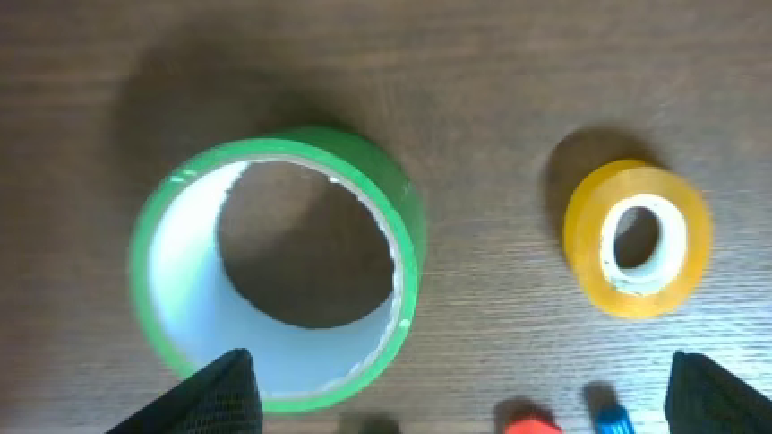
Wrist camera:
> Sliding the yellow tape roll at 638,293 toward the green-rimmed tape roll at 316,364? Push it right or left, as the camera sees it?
Left
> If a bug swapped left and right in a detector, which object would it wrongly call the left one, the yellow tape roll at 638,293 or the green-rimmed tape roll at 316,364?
The yellow tape roll
